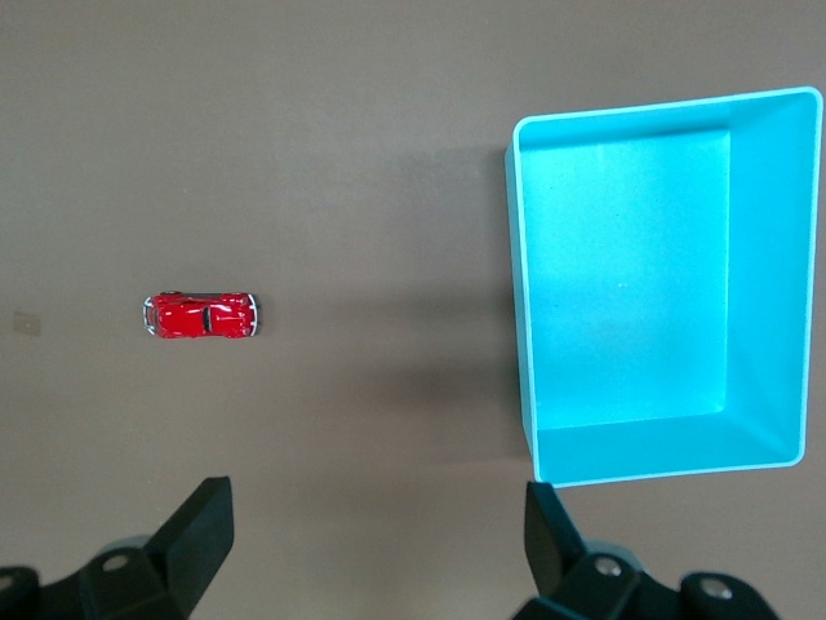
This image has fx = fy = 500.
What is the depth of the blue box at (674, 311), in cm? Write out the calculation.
Actual size ~ 31.8 cm
Edges: (661, 105), (686, 475)
Size in the image = sqrt((686 - 661)**2 + (475 - 105)**2) = 371 px
Distance from the camera = focal length * actual size / size in the image = 500 * 31.8 / 371 = 42.9 cm
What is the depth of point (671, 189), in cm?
49.4
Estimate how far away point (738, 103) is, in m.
0.399
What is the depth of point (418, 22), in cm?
46.9
